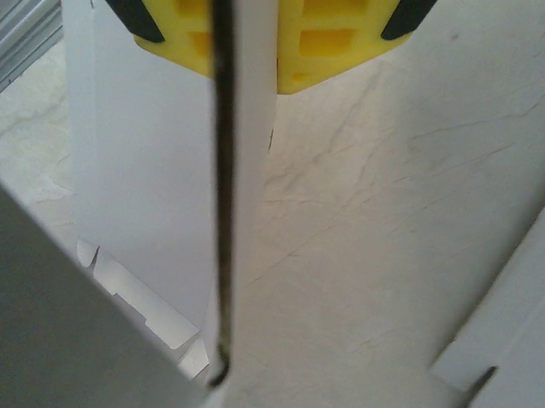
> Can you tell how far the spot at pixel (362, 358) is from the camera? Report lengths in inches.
About 9.2 inches
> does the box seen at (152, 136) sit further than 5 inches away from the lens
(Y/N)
Y
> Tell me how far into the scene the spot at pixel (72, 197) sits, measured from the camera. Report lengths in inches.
About 12.0 inches
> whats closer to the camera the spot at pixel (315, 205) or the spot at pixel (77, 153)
The spot at pixel (315, 205)
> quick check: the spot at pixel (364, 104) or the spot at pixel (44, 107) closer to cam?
The spot at pixel (364, 104)
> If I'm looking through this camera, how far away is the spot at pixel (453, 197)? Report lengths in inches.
About 8.1 inches
